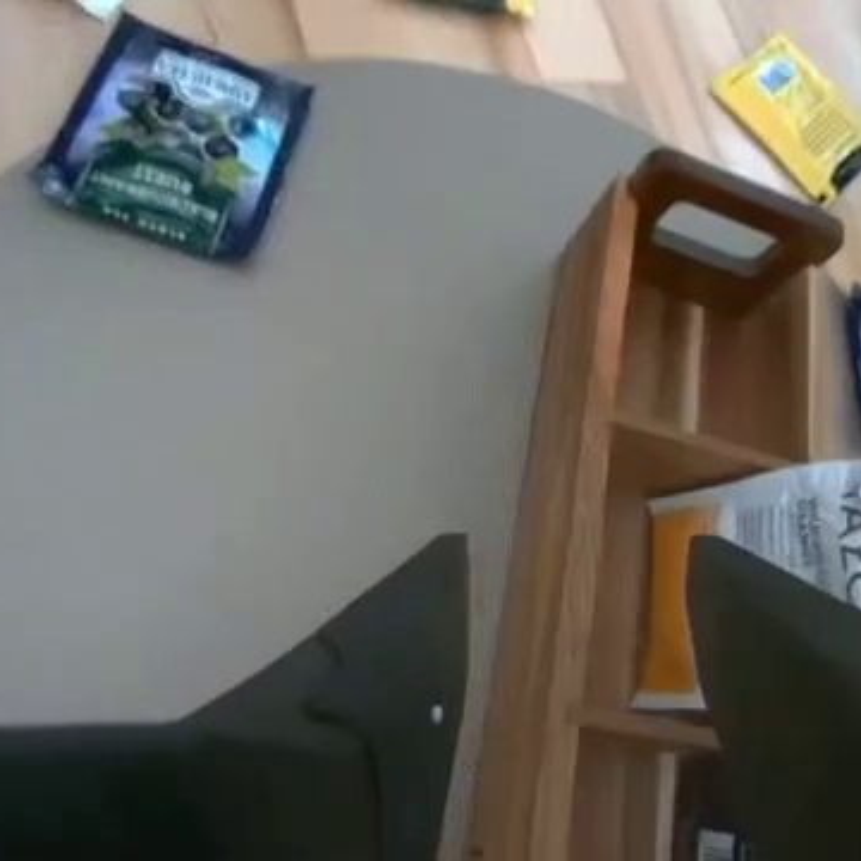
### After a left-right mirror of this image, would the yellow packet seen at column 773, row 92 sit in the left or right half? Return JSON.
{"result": "left"}

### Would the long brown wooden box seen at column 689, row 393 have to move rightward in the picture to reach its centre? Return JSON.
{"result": "no"}

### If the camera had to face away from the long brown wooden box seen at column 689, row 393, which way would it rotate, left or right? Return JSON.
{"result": "left"}

